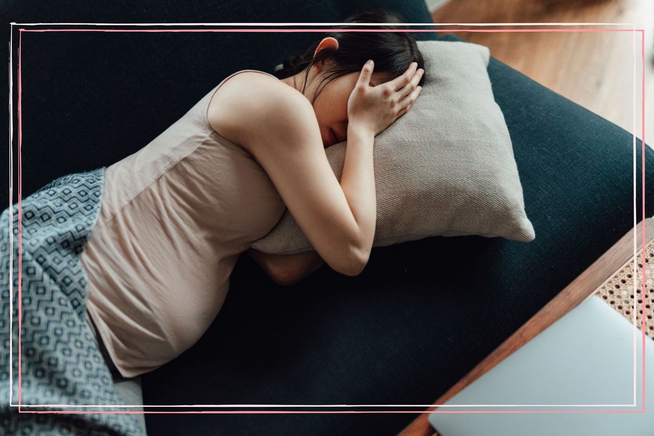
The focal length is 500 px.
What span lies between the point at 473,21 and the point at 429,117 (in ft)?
4.65

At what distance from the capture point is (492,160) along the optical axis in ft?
3.10

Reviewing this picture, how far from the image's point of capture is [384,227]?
95 cm

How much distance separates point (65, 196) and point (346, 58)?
565 millimetres

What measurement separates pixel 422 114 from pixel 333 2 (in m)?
0.48

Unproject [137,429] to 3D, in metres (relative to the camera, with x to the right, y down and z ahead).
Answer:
(-0.31, 0.35, 0.82)

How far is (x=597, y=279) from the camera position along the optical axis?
4.67 feet

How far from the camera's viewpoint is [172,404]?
95 centimetres

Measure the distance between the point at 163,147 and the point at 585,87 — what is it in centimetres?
169

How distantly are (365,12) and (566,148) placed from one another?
0.56m

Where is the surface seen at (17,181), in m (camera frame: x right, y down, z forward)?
(-0.62, -0.07, 1.01)

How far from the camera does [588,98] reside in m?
1.90

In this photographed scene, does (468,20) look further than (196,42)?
Yes

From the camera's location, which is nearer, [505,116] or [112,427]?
[112,427]

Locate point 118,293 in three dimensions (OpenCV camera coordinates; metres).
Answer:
(-0.36, 0.13, 0.86)

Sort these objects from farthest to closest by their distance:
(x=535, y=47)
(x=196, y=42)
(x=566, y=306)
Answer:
(x=535, y=47), (x=566, y=306), (x=196, y=42)

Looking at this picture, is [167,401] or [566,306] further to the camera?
[566,306]

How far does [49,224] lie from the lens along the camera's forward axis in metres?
0.86

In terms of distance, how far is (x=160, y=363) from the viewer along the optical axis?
37.3 inches

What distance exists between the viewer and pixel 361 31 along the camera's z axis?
94cm

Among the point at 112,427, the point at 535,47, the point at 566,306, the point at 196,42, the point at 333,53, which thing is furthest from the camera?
the point at 535,47

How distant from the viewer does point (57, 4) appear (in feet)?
3.32

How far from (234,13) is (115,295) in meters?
0.69
